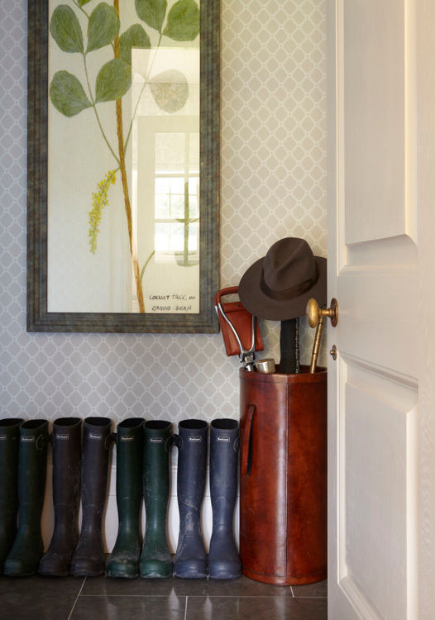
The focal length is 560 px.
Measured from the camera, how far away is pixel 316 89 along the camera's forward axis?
239 centimetres

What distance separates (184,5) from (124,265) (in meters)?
1.13

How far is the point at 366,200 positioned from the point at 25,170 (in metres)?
1.82

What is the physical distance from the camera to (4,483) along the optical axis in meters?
2.25

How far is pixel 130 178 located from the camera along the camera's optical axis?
238cm

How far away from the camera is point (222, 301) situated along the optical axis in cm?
241

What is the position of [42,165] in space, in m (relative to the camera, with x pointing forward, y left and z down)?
(2.39, 0.75, -0.62)

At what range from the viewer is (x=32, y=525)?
2.22 m

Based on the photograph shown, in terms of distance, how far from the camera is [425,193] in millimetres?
772

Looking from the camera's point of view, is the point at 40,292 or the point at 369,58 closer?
the point at 369,58

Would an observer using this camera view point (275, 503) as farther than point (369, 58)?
Yes

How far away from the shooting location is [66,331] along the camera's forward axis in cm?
241

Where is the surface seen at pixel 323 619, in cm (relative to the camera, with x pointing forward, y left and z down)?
(184, -35, 102)

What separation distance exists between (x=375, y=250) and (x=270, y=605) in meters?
1.45

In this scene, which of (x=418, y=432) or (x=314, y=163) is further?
(x=314, y=163)

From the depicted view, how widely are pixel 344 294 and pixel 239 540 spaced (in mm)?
1433

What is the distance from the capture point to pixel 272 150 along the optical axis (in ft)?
7.89

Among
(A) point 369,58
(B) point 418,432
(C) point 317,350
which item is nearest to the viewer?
(B) point 418,432

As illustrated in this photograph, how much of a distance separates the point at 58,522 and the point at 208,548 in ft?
2.02

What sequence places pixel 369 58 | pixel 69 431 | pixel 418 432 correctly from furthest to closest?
pixel 69 431 → pixel 369 58 → pixel 418 432

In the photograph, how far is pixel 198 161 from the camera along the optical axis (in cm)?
238

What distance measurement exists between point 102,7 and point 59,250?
3.43 feet

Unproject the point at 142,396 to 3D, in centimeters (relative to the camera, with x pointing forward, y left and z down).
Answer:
(243, 32, 37)
